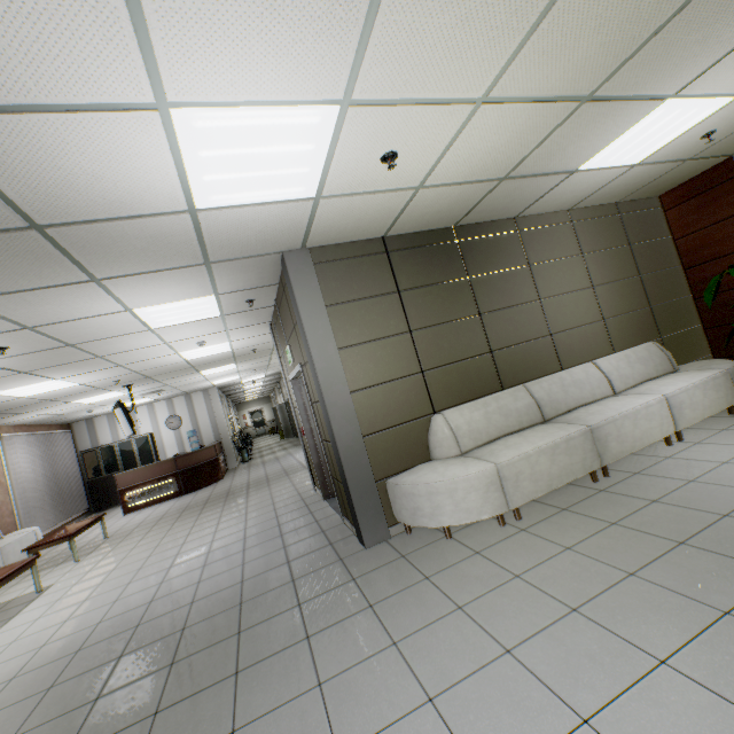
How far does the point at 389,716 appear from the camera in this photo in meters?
1.85

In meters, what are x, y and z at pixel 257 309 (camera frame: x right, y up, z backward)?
(-1.75, 0.93, -5.86)

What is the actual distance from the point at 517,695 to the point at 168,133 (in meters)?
3.45

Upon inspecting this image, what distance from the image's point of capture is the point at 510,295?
191 inches

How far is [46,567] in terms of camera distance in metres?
7.05

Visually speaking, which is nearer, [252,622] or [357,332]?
[252,622]

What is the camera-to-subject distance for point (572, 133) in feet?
10.8

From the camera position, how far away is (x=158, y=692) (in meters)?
2.53

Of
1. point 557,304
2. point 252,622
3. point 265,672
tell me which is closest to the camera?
point 265,672

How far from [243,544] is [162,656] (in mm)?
2154

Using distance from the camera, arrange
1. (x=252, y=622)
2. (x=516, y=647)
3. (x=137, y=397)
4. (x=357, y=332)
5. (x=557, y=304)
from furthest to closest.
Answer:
(x=137, y=397) > (x=557, y=304) > (x=357, y=332) > (x=252, y=622) > (x=516, y=647)

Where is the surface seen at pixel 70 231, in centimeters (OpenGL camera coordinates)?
(-214, 98, -264)

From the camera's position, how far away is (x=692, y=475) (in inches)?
134

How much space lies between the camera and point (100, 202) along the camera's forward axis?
244 cm

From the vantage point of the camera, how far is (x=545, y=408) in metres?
4.46

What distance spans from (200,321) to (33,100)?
414 cm

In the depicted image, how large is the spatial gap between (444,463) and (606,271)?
4.02 m

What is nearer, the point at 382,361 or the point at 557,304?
the point at 382,361

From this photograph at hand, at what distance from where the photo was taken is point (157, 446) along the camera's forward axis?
13.9 metres

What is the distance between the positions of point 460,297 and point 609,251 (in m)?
2.76

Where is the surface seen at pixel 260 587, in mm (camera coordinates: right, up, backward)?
(-1053, -2191, -3643)

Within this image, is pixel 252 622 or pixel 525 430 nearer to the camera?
pixel 252 622

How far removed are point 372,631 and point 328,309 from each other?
296 centimetres
